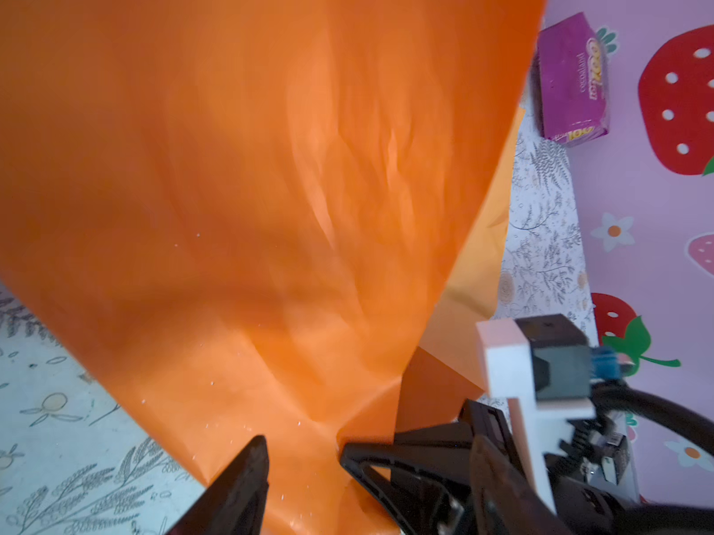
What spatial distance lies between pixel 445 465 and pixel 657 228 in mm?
531

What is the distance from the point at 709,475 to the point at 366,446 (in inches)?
27.00

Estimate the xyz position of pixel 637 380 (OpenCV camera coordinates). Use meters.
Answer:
(0.513, 0.193, 0.508)

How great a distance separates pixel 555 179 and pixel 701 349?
0.336m

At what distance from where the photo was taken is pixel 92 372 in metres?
0.159

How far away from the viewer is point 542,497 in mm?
129

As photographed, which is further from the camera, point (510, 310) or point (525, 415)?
point (510, 310)

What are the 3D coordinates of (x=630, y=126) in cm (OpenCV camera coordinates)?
(42.2, -20.2, 44.5)

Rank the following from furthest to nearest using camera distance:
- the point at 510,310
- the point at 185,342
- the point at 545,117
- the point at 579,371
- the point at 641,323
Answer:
1. the point at 641,323
2. the point at 545,117
3. the point at 510,310
4. the point at 185,342
5. the point at 579,371

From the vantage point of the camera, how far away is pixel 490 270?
33.9 cm

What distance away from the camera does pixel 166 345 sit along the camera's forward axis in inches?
6.61

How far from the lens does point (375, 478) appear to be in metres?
0.178

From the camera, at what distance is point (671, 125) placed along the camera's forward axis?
0.410 m

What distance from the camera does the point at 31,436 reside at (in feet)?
0.483

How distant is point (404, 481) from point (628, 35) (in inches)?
24.58

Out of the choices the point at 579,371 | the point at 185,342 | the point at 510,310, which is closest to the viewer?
the point at 579,371

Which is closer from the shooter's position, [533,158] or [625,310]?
[533,158]

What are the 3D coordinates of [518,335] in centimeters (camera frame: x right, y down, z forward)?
(7.7, 3.1, 13.7)

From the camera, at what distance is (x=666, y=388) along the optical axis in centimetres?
47.7

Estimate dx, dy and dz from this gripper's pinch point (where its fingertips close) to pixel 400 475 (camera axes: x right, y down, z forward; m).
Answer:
(0.023, 0.064, 0.084)

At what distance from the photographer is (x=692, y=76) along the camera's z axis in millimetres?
387

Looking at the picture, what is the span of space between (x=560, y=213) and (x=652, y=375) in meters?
0.328

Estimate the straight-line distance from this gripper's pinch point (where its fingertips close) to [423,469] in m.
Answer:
0.092

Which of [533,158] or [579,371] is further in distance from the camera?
[533,158]

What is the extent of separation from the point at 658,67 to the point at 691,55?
0.031 metres

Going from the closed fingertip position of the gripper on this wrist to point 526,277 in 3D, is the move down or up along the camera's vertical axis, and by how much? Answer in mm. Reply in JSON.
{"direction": "up", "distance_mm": 42}

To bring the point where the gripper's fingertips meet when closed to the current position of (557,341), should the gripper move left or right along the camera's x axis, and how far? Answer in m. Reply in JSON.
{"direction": "right", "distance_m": 0.086}
